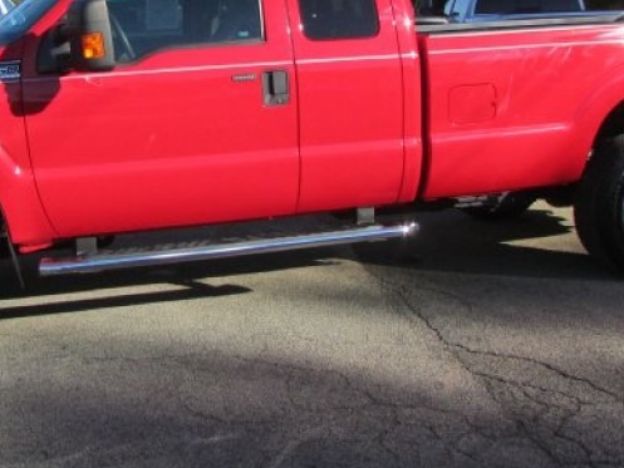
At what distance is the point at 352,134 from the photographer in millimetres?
4736

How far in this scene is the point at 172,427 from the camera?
3.67 m

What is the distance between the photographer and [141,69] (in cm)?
430

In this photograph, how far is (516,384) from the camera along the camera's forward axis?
13.4 feet

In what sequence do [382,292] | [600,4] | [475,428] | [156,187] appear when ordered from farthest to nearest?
[600,4], [382,292], [156,187], [475,428]

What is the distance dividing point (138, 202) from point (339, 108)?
1143 mm

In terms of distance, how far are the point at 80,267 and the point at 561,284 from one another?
2.81m

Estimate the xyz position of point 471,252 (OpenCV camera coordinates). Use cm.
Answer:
(106, 12, 617)

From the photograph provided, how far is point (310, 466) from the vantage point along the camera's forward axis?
11.1 ft

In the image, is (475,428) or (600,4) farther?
(600,4)

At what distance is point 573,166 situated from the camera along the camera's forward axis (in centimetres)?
536

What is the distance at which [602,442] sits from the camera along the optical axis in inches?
141

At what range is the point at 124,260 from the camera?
4.39 metres

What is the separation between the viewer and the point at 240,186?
459cm

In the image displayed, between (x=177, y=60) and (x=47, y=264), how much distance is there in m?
1.19

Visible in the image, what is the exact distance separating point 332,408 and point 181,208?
1328 millimetres

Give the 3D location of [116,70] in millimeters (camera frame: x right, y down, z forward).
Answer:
(-949, -790, 4258)

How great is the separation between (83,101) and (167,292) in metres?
1.48

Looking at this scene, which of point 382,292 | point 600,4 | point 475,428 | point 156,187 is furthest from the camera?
point 600,4

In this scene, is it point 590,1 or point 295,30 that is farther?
point 590,1

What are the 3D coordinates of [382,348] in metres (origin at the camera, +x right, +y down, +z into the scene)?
(0.33, 0.55, 4.48)

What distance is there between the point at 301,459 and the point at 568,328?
75.7 inches
